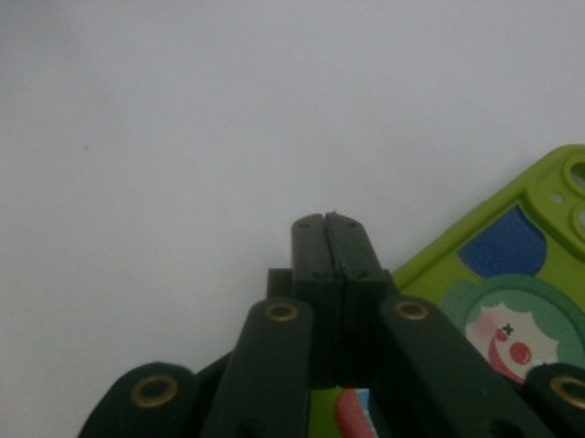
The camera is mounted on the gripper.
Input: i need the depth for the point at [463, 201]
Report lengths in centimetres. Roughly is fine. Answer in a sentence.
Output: Its depth is about 14 centimeters.
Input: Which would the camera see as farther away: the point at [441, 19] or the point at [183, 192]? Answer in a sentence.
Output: My answer is the point at [441, 19].
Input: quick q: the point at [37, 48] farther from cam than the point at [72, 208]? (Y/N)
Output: Y.
